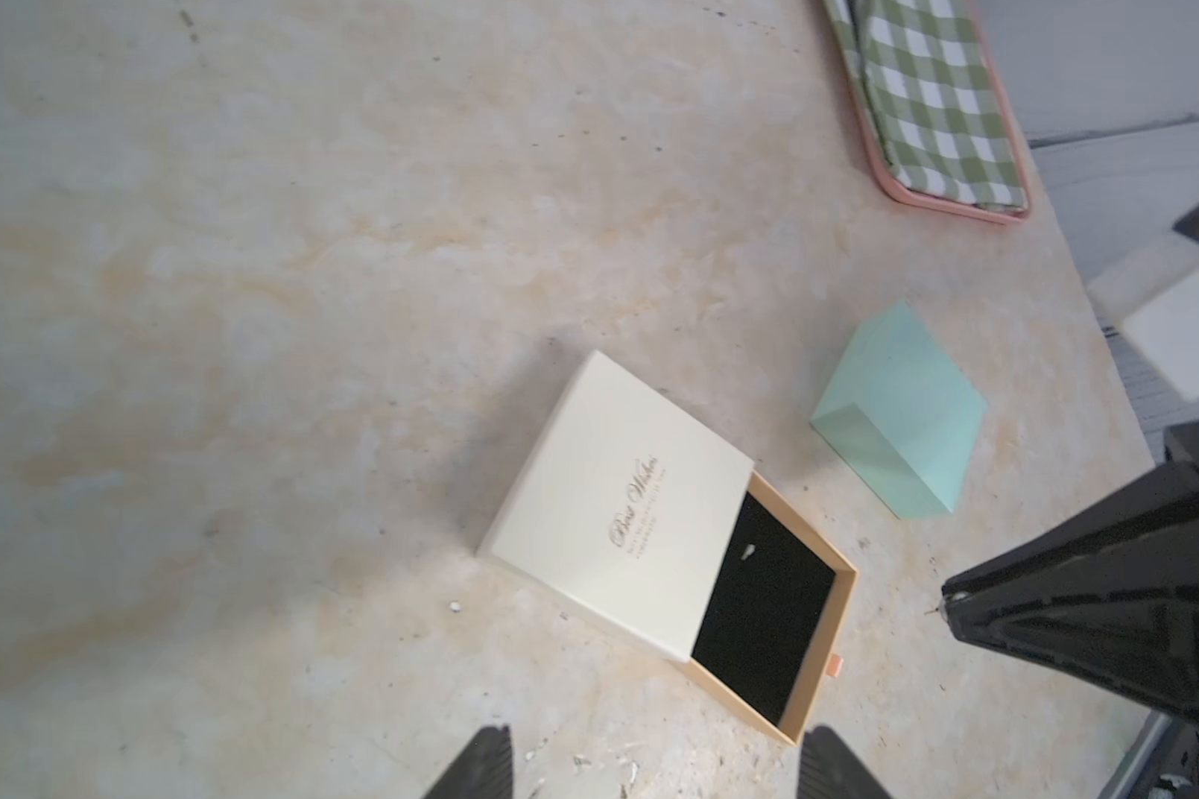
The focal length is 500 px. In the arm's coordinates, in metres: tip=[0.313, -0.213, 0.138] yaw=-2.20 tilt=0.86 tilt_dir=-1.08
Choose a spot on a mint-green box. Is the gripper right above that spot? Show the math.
Mint-green box: pixel (900, 408)
Going straight down, the gripper lands at: (501, 672)
Offset right in the picture ≈ 0.211 m
Offset up in the picture ≈ 0.129 m
Picture right, in the arm's axes = (cos(yaw), sin(yaw)) = (cos(-2.20), sin(-2.20)) = (-0.589, -0.808)
Picture up, in the arm's axes = (-sin(yaw), cos(yaw)) = (0.808, -0.589)
Move = offset right * picture right + offset up * picture up = 0.211 * (-0.589, -0.808) + 0.129 * (0.808, -0.589) = (-0.020, -0.246) m
New position = tip + move = (0.313, -0.213) + (-0.020, -0.246) = (0.293, -0.459) m
Length of the move = sqrt((-0.020)^2 + (-0.246)^2) = 0.247 m
Lined up (within 0.02 m)? 0.247 >= 0.02, so no
